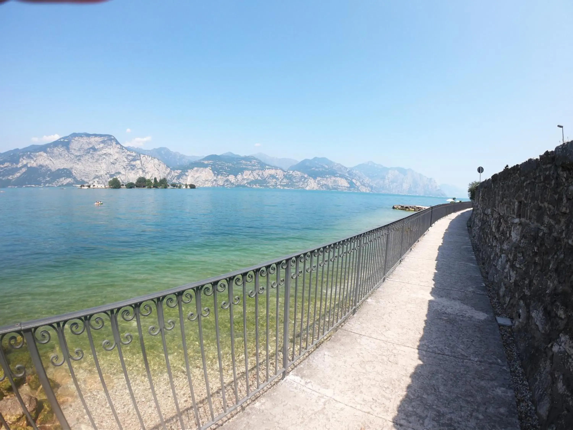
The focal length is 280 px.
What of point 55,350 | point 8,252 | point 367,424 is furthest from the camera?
point 8,252

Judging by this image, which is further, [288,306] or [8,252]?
[8,252]

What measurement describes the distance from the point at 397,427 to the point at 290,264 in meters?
1.84

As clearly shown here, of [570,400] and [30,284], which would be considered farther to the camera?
[30,284]

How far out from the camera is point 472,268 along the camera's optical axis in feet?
24.8

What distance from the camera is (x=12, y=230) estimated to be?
1074 inches

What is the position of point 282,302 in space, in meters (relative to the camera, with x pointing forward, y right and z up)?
(9.39, -0.13, -2.97)

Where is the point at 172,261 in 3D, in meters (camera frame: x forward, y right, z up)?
(14.39, -5.96, -2.45)

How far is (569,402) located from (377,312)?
2902 mm

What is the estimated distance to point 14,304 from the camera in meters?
9.16

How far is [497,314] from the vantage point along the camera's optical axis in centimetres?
477

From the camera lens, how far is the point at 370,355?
12.0 ft

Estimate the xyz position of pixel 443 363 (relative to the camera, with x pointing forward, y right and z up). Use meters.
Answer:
(3.50, 2.00, -1.88)

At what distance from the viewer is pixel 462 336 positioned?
13.5 ft

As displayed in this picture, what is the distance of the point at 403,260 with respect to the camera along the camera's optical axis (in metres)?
8.52

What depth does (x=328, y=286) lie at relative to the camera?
982cm

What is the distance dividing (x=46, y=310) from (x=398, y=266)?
1064 cm

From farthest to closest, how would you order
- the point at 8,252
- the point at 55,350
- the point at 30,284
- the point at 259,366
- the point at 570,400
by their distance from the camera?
the point at 8,252
the point at 30,284
the point at 55,350
the point at 259,366
the point at 570,400

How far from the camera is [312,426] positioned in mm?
2566

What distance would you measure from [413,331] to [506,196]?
14.7ft

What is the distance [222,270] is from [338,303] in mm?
8653

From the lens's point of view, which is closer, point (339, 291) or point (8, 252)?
point (339, 291)

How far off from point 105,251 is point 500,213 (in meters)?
20.5
